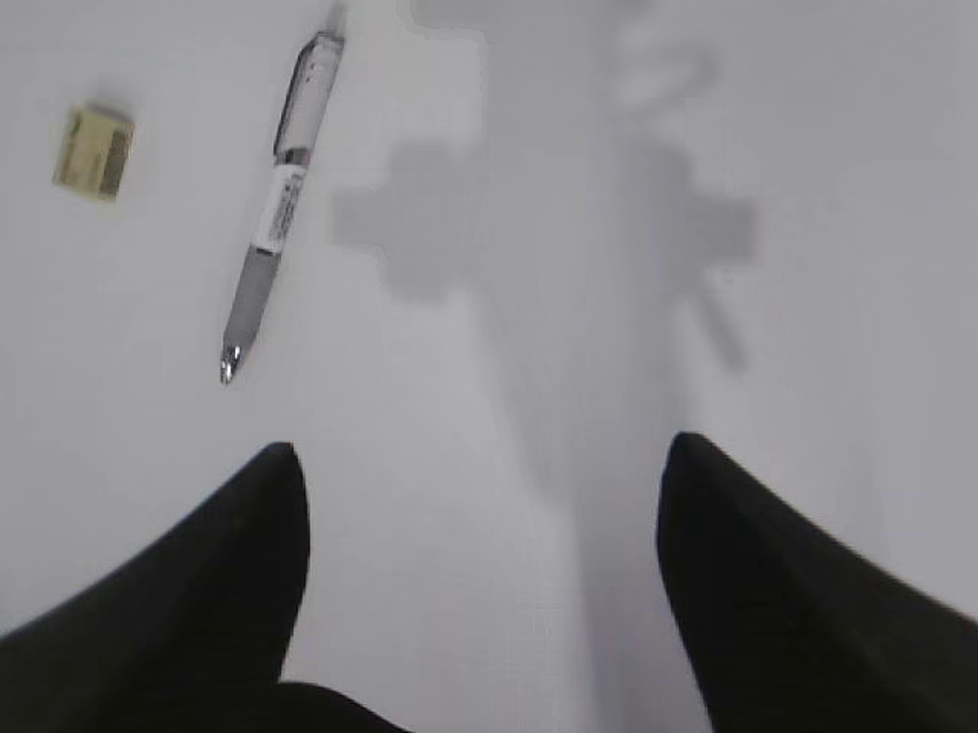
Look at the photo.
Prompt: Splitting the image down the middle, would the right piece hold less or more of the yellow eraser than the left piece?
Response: Less.

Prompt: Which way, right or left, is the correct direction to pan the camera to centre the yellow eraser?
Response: Left.

